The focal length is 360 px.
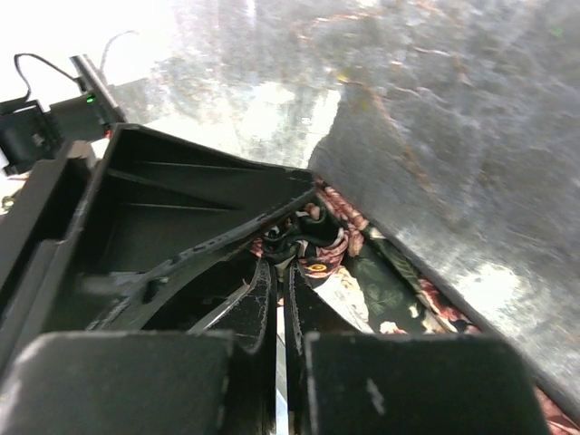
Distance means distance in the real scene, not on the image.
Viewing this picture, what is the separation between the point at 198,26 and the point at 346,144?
0.367 feet

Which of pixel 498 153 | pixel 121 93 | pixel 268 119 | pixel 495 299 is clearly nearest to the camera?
pixel 498 153

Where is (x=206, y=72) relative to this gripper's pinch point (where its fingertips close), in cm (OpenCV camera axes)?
(-4.4, -10.3, 5.0)

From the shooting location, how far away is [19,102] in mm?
427

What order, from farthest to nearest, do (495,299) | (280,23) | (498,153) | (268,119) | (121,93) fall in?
(121,93), (268,119), (280,23), (495,299), (498,153)

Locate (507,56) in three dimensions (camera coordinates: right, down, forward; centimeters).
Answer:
(4.8, -3.5, 7.6)

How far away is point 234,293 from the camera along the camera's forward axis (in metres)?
0.153

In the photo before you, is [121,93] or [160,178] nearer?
[160,178]

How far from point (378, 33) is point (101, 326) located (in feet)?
0.360

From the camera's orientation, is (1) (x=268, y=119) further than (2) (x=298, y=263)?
Yes

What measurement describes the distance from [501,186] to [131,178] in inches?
4.51

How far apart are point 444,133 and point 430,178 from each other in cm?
1.5

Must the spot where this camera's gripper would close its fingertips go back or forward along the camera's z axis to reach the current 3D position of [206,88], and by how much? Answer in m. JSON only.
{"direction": "forward", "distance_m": 0.059}

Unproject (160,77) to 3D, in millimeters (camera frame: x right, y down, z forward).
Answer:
(-95, -105, 263)

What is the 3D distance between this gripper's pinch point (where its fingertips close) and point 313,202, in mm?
31

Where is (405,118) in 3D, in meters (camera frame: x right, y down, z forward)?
(0.035, -0.030, 0.105)

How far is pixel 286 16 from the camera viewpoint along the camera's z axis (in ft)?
0.415

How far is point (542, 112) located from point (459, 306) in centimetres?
7.0

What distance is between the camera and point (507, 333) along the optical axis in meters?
0.110

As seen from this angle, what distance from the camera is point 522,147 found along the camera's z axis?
0.082 m

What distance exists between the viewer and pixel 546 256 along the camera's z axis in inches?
3.51

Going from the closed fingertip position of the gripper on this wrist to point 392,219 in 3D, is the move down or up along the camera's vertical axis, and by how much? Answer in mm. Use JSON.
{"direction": "up", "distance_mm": 20}

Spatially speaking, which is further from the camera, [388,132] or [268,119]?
[268,119]

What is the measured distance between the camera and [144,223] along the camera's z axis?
12.4cm

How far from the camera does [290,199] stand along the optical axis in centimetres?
14.0

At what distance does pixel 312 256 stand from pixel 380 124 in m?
0.061

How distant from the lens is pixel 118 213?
0.123m
